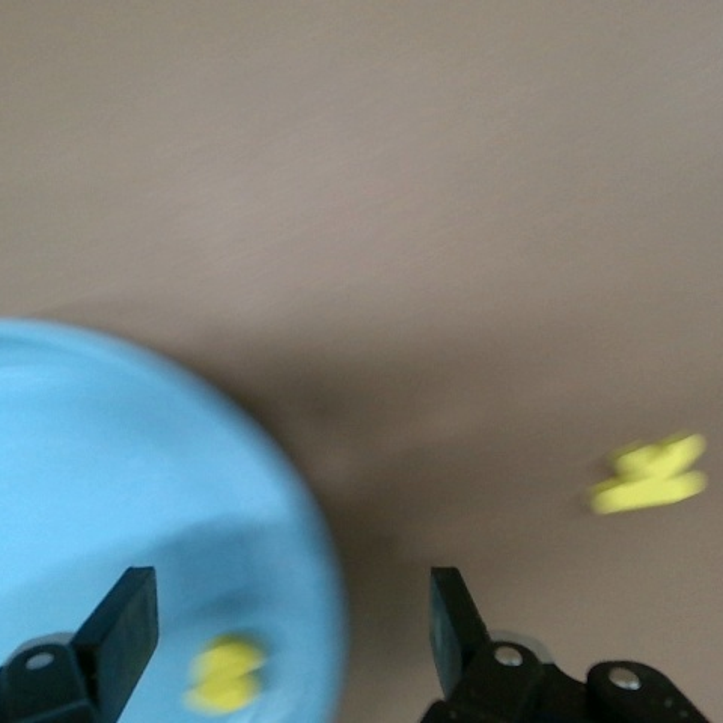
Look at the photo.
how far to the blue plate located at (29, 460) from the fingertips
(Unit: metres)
0.094m.

